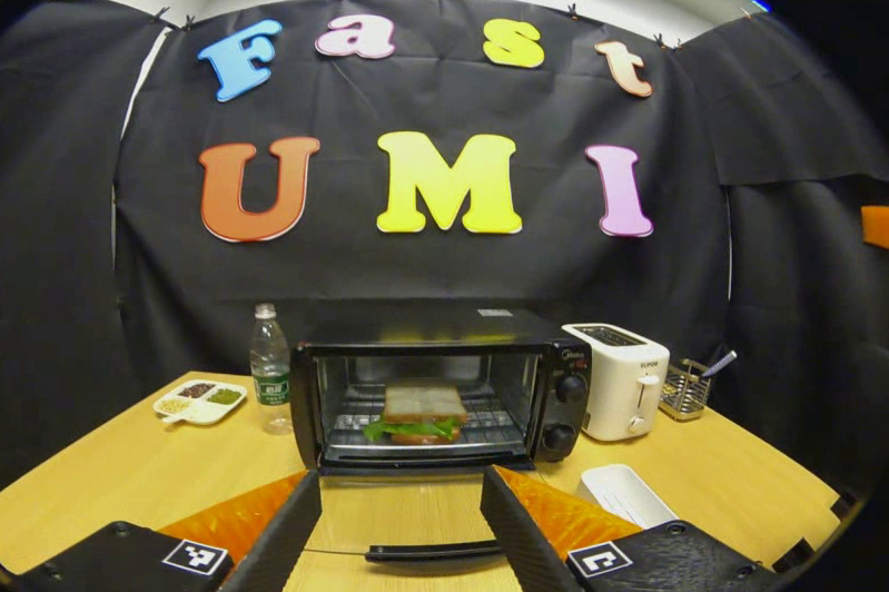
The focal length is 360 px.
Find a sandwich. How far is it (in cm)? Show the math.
Location: (425, 413)
Opposite edges: (382, 411), (467, 415)
Apparent size = √((467 − 382)² + (415 − 411)²) = 85 px
True size ≈ 9.7 cm
Depth = focal length × true size / apparent size = 360 × 9.7 / 85 = 41.1 cm
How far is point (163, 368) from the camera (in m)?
0.775
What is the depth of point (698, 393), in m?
0.445
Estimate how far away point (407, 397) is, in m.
0.428
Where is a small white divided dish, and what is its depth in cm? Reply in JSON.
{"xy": [177, 407], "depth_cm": 48.6}
